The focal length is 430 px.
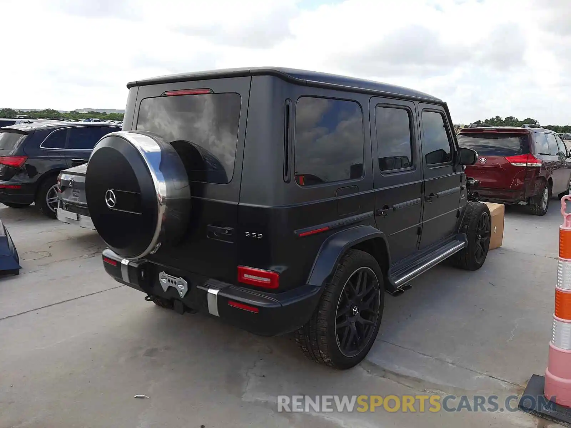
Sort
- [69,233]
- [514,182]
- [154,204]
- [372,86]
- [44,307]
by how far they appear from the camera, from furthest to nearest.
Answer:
[514,182] → [69,233] → [44,307] → [372,86] → [154,204]

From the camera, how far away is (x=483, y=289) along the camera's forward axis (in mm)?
4730

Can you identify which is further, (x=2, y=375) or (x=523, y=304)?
(x=523, y=304)

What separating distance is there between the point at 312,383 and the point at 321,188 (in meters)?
1.37

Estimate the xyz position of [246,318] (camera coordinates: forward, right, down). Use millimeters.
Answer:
(2574, -236, 625)

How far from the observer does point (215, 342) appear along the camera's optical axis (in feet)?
11.4

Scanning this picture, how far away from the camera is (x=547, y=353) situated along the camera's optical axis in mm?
3383

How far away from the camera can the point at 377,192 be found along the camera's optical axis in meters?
3.32

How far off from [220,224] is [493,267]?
4166 mm

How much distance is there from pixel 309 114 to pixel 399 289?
1698 mm

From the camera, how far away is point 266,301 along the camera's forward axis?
2547 mm

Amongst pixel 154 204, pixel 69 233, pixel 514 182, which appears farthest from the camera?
pixel 514 182

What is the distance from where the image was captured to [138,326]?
3746mm

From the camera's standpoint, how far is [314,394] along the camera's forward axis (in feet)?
9.46

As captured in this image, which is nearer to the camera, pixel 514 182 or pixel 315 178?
pixel 315 178

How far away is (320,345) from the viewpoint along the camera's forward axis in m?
2.88

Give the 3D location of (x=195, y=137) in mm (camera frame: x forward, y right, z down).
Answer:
(2826, -595, -501)

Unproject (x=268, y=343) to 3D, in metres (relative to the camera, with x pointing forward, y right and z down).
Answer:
(3.49, -0.14, 1.05)

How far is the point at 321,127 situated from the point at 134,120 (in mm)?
1487

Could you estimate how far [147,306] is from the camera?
13.6 ft

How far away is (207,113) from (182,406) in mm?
1876

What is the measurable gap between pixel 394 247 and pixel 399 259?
212 millimetres

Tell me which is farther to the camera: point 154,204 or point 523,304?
point 523,304
